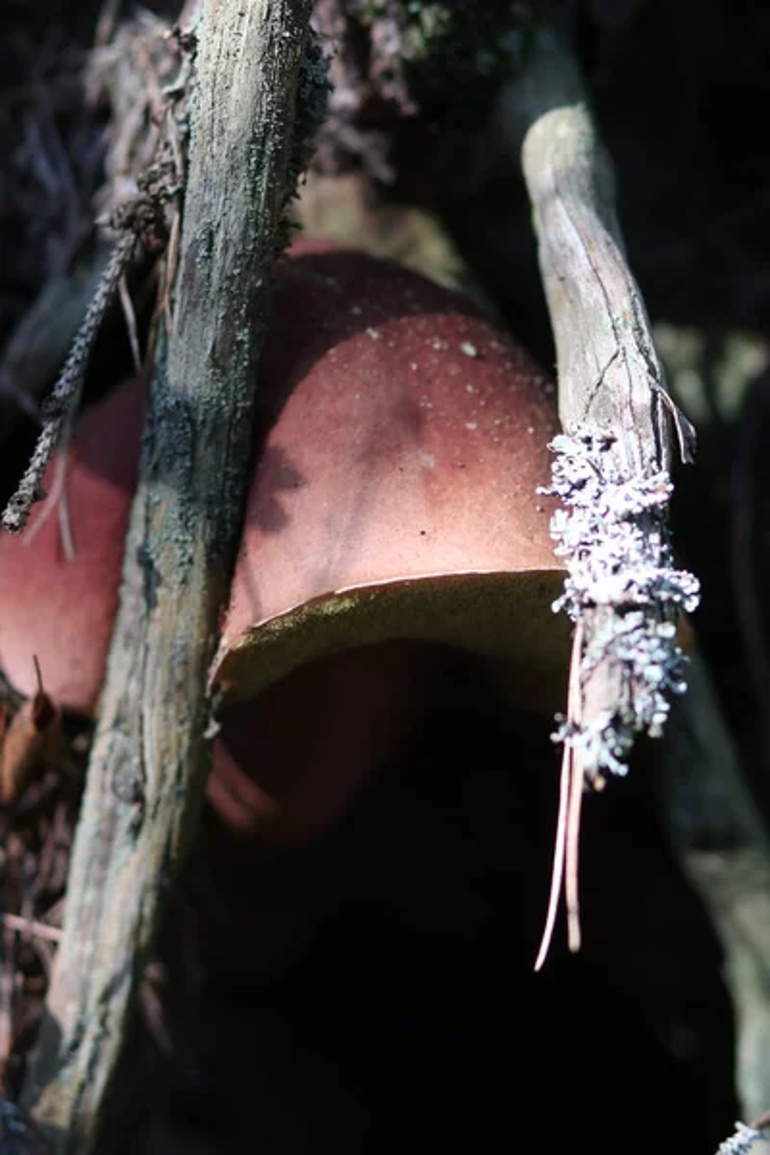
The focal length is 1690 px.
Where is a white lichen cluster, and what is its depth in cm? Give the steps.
Pixel: (618, 593)
Opposite edges: (599, 432), (626, 767)
Size in pixels = sqrt((626 - 599)**2 + (767 - 432)**2) = 336 px
Real size ~ 4.5 cm
Depth = focal length * real size / size in pixels = 1690 * 4.5 / 336 = 22.6 cm
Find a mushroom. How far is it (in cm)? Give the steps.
Pixel: (378, 538)
Opposite edges: (303, 838), (436, 289)
Size in pixels = sqrt((436 - 303)**2 + (838 - 289)**2) = 565 px
Real size ~ 9.0 cm
Depth = focal length * real size / size in pixels = 1690 * 9.0 / 565 = 26.9 cm
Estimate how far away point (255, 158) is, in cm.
25.9
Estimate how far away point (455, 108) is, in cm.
33.7
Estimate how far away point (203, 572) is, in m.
0.274
